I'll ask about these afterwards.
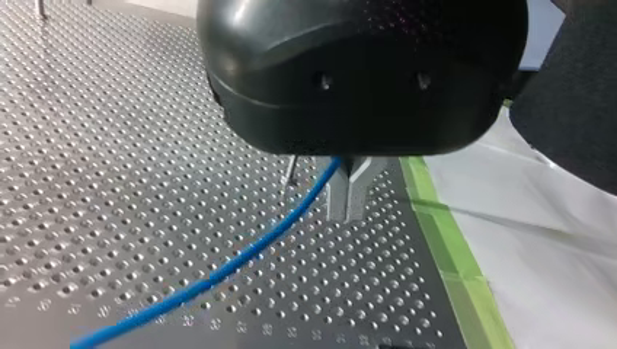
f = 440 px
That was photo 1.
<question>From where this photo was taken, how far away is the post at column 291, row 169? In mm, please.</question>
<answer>around 503 mm</answer>
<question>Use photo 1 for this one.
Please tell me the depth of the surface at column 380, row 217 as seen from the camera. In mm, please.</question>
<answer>around 498 mm</answer>
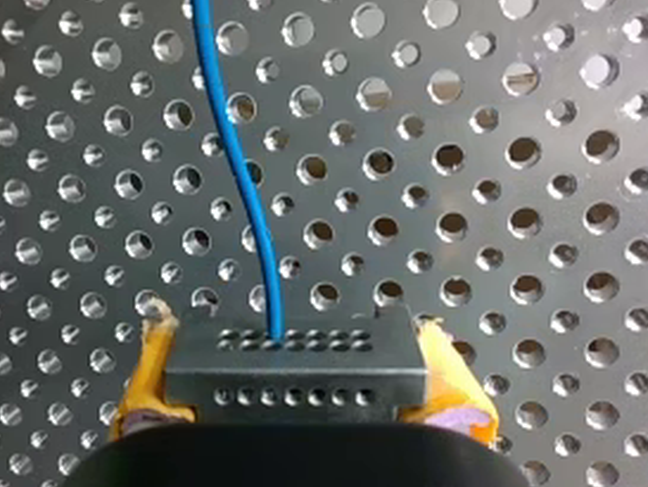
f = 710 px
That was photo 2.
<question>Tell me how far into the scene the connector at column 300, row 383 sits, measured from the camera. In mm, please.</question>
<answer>around 111 mm</answer>
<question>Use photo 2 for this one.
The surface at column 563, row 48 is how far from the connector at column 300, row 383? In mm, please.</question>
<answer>around 133 mm</answer>
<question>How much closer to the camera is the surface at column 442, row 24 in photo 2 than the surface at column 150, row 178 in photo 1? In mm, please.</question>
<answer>250 mm</answer>
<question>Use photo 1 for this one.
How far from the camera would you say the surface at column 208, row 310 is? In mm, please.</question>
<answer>around 345 mm</answer>
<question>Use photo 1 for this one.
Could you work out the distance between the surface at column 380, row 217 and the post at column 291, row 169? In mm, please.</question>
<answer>around 114 mm</answer>
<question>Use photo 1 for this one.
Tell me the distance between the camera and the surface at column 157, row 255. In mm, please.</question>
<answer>around 375 mm</answer>
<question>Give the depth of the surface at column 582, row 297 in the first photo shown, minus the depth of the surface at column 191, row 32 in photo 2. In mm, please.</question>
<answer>275 mm</answer>
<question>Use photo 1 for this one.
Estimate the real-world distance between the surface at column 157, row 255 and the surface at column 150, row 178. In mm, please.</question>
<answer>around 108 mm</answer>
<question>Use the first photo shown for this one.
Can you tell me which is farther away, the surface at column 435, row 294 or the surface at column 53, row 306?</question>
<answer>the surface at column 435, row 294</answer>
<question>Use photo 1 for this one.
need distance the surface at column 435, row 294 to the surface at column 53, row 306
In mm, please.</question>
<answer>around 321 mm</answer>
